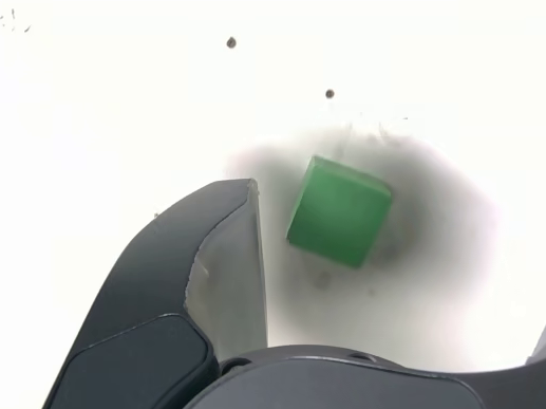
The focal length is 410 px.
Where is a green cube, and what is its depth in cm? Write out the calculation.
Location: (338, 210)
Edge pixels: (300, 198), (379, 228)
Size in the image = √((379 − 300)² + (228 − 198)²) = 85 px
Physical size ≈ 4.1 cm
Distance from the camera = focal length × physical size / size in the image = 410 × 4.1 / 85 = 19.8 cm
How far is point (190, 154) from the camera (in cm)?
23.8
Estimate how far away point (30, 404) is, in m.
0.313
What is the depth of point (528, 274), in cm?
23.4
